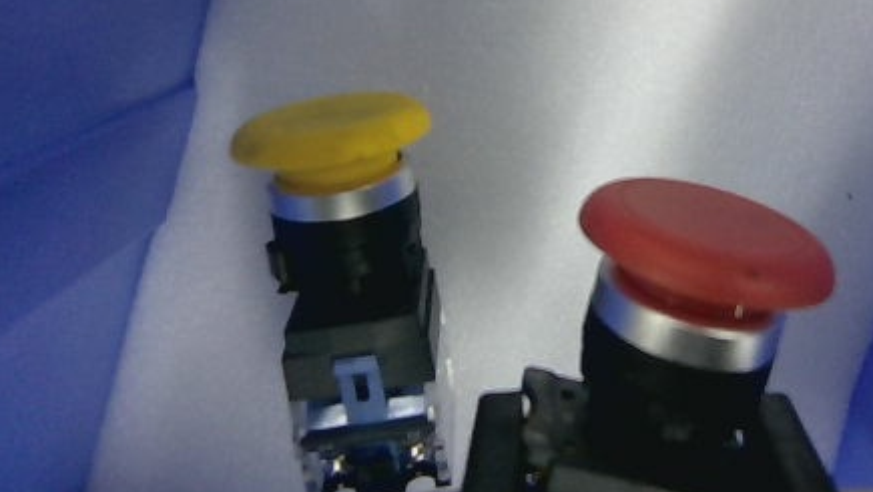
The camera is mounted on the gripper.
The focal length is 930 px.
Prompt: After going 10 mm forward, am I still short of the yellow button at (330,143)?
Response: yes

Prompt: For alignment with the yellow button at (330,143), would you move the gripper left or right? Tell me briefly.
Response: To center on the yellow button at (330,143), the arm must translate left.

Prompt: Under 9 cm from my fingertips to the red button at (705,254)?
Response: yes

